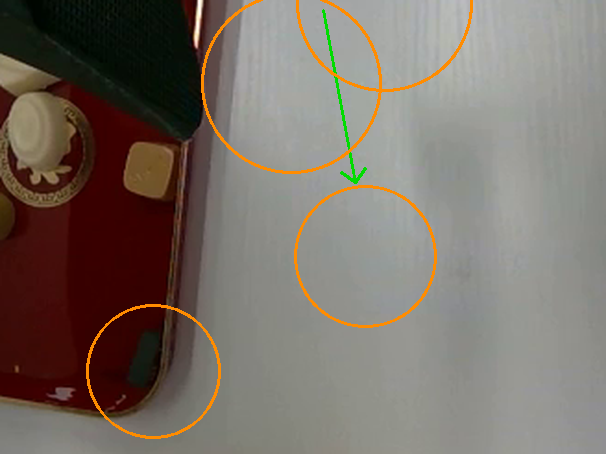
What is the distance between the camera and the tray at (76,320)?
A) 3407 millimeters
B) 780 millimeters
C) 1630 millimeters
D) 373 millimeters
D)
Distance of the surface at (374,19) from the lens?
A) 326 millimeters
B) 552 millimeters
A)
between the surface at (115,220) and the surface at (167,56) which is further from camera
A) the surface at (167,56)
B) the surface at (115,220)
B)
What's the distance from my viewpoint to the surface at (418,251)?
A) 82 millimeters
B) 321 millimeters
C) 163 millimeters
B)
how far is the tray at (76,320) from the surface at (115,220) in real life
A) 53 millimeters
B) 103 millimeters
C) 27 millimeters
A)
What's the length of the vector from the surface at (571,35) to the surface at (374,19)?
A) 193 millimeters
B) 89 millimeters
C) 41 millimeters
B)
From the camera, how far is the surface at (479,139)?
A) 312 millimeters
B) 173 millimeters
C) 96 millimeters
A)
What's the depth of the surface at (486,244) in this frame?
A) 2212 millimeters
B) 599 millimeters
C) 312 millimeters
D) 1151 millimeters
C)
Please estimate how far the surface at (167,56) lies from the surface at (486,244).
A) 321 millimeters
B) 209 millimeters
B)
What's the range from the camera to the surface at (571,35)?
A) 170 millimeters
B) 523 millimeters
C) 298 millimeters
C)
